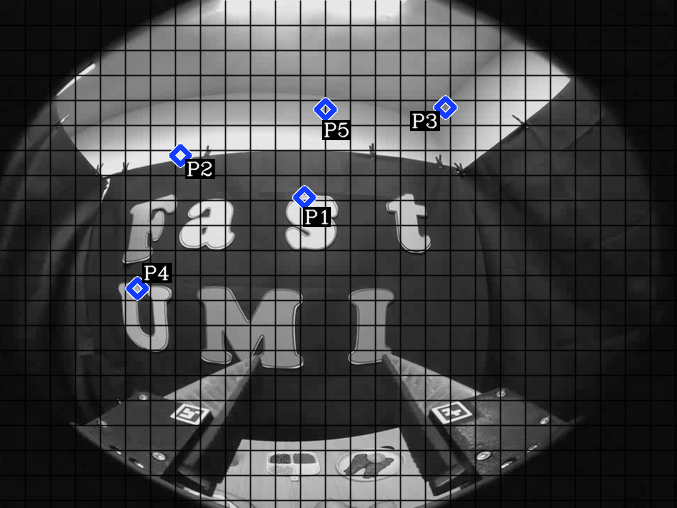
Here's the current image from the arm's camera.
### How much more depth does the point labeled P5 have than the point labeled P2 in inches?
20.5 in

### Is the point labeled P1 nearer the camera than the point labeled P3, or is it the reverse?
The point labeled P1

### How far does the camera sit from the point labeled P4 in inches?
25.9 in

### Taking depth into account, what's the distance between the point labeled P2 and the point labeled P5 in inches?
52.3 in

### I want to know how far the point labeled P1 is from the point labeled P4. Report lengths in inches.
31.8 in

